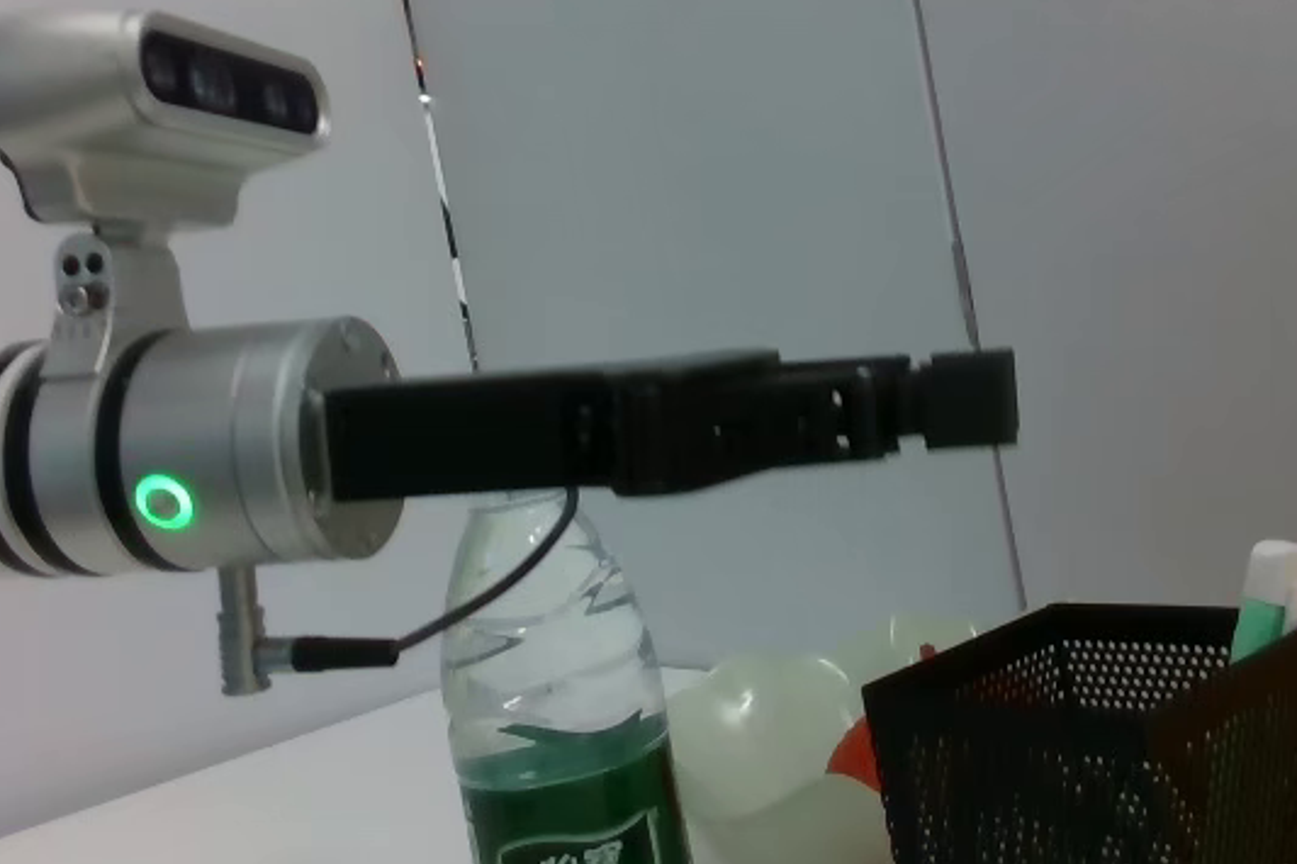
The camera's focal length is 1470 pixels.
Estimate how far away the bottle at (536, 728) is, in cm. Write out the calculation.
Physical span ~ 5.8 cm
Edges: (451, 743), (665, 707)
Apparent span = sqrt((665 - 451)**2 + (743 - 707)**2) = 217 px
Depth = focal length * physical span / apparent span = 1470 * 5.8 / 217 = 39.3 cm
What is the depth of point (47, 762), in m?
0.80
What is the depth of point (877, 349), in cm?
72.1
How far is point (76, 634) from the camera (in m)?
0.81
